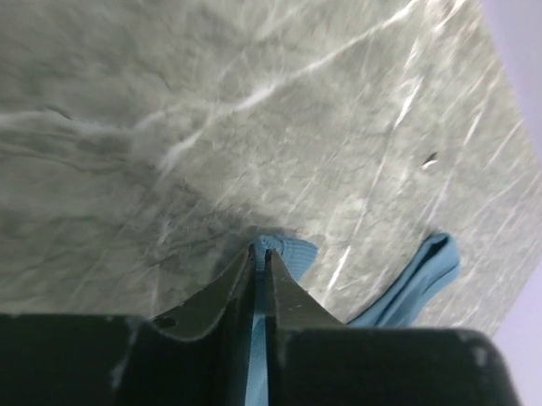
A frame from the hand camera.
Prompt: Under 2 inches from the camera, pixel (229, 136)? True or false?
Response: false

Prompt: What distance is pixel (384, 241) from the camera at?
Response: 10.3 inches

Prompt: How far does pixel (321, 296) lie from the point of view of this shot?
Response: 9.4 inches

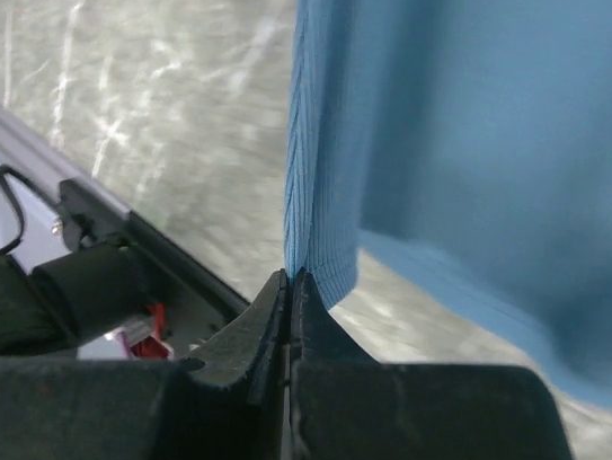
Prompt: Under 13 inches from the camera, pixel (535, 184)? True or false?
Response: true

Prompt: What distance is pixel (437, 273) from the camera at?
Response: 7.3 inches

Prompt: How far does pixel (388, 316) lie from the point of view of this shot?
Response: 8.4 inches

